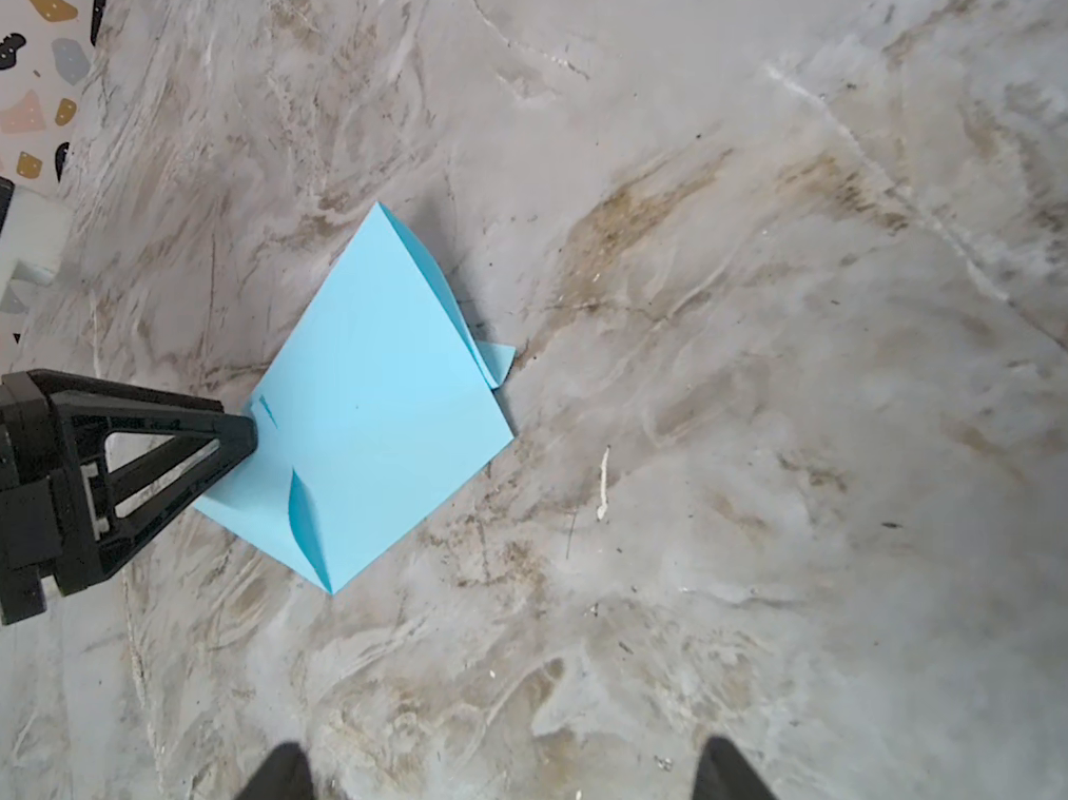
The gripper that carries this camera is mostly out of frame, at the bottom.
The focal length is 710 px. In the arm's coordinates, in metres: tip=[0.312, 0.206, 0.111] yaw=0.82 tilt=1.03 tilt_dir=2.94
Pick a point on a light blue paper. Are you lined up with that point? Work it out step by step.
Light blue paper: at (372, 402)
Where the gripper would land, going straight down: (770, 723)
Error right in the picture ≈ -0.135 m
Error up in the picture ≈ 0.097 m
Picture right, in the arm's axes = (cos(yaw), sin(yaw)) = (cos(0.82), sin(0.82)) = (0.682, 0.731)
Picture up, in the arm's axes = (-sin(yaw), cos(yaw)) = (-0.731, 0.682)
Move = error right · picture right + error up · picture up = -0.135 · (0.682, 0.731) + 0.097 · (-0.731, 0.682) = (-0.163, -0.033) m
Goal = tip + move = (0.312, 0.206) + (-0.163, -0.033) = (0.149, 0.173) m
Distance to move = √((-0.163)² + (-0.033)²) = 0.166 m
Lined up (within 0.02 m)? 0.166 ≥ 0.02, so no
